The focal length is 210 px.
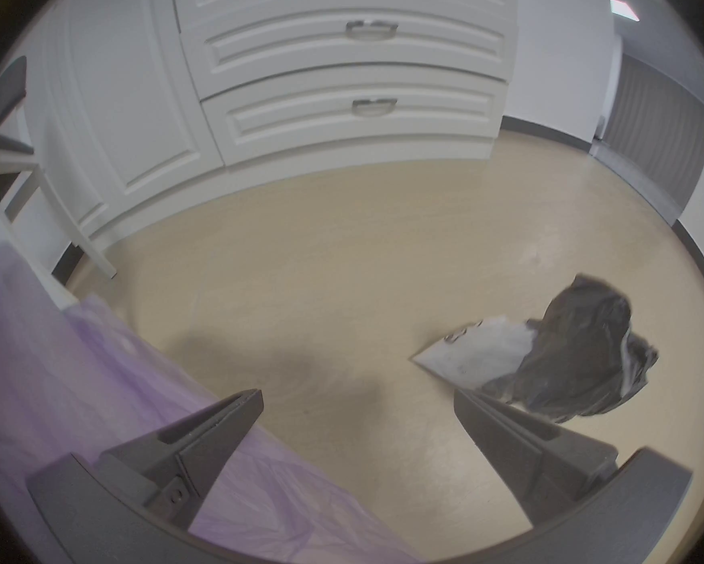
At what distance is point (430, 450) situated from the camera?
0.155 metres

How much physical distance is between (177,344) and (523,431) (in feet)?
1.247

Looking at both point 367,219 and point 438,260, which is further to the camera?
point 367,219

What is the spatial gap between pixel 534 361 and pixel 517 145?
3.795 feet

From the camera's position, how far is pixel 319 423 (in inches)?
7.19

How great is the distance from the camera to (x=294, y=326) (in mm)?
255

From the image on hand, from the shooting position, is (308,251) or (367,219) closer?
(308,251)

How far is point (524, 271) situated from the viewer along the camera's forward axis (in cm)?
27.5

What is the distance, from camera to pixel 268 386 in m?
0.209

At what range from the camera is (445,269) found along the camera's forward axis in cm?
29.0

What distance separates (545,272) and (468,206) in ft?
0.665

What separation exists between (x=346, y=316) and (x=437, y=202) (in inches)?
12.44

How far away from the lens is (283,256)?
0.337 m

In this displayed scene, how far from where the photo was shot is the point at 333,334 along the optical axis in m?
0.243

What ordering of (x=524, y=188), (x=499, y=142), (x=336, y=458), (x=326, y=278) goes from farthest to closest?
(x=499, y=142) → (x=524, y=188) → (x=326, y=278) → (x=336, y=458)

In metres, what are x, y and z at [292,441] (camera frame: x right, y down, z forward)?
(-0.060, 0.159, 0.172)

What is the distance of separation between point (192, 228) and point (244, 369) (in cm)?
42.6

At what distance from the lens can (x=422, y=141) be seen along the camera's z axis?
50.7 cm

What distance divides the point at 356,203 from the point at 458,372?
0.359m

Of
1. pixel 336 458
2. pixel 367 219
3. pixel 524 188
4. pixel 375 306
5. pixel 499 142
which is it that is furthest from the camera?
pixel 499 142

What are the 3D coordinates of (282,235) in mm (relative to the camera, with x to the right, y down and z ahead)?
(-129, -86, 373)

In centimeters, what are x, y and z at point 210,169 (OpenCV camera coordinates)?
(-37.8, -30.2, 45.4)

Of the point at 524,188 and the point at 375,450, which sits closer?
the point at 375,450
